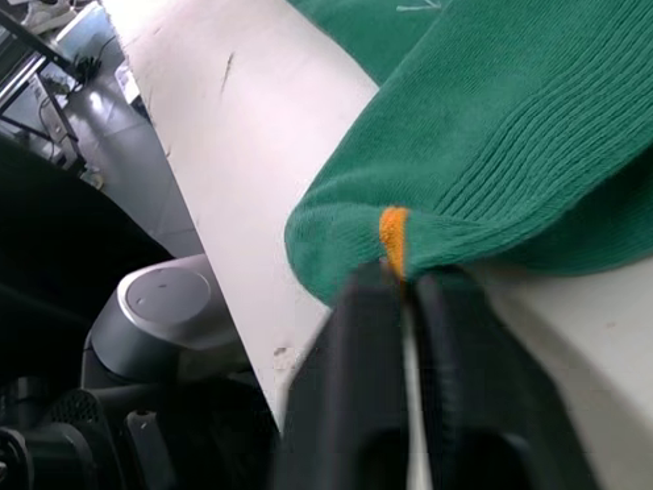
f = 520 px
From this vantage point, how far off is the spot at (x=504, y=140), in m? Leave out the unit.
0.103
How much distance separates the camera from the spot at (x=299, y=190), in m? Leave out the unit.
0.156
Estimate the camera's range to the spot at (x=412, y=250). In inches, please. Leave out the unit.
3.5
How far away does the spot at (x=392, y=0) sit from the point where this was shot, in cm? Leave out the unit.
15.6
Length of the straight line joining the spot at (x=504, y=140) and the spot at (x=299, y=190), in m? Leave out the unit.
0.070
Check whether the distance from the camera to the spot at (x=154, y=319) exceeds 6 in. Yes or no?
Yes.
